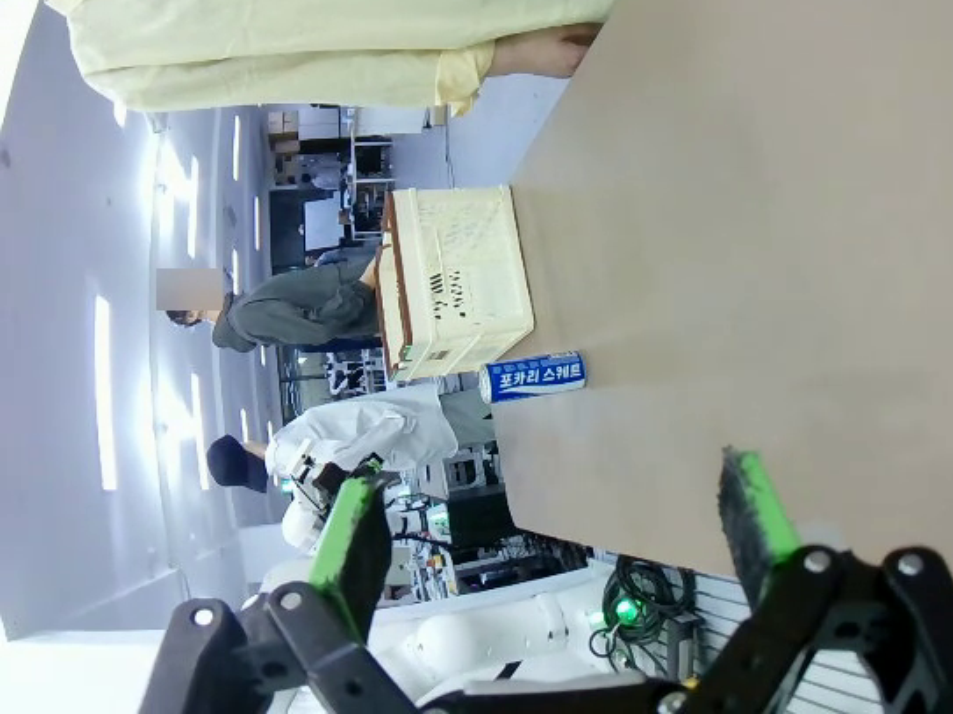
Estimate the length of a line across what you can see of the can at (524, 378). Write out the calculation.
Real size ~ 13.7 cm
Edge pixels: (481, 384), (585, 370)
Size in the image = sqrt((585 - 481)**2 + (384 - 370)**2) = 105 px
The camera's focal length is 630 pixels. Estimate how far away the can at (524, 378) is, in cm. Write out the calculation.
Distance = focal length * real size / size in the image = 630 * 13.7 / 105 = 82.2 cm
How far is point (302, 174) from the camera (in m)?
4.77
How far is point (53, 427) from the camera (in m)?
2.28
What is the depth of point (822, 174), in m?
0.40
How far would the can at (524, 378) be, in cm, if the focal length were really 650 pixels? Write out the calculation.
Distance = focal length * real size / size in the image = 650 * 13.7 / 105 = 84.8 cm
